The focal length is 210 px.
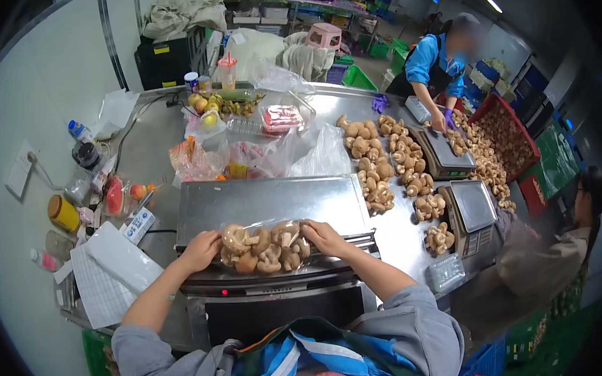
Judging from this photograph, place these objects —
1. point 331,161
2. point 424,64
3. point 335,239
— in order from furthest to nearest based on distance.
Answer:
point 424,64, point 331,161, point 335,239

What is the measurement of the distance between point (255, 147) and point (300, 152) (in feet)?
0.651

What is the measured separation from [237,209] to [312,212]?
18.0 cm

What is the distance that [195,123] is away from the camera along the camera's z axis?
30.97 inches

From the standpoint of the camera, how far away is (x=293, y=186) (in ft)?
1.810

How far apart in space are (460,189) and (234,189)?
92.7 centimetres

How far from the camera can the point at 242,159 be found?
659mm

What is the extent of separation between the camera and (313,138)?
0.895 m

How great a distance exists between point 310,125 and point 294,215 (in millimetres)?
508

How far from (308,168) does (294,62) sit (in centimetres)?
143.9

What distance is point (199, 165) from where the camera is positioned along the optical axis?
2.185 ft

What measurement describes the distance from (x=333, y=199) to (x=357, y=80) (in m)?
2.637

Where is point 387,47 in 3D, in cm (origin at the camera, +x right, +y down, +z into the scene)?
(228.7, -365.1, 437.4)

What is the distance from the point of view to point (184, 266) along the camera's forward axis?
1.117 ft

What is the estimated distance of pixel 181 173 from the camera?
0.632m

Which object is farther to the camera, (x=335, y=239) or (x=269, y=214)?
(x=269, y=214)

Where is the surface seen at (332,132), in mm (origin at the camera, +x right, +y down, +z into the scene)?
(126, -221, 830)

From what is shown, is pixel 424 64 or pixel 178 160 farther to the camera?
pixel 424 64

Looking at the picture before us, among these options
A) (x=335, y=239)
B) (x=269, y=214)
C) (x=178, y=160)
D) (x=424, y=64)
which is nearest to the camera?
(x=335, y=239)

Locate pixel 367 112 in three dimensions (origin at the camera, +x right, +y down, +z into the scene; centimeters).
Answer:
(36.0, -40.8, 106.9)

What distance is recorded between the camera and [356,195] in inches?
22.52

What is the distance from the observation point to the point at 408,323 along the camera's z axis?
0.242m
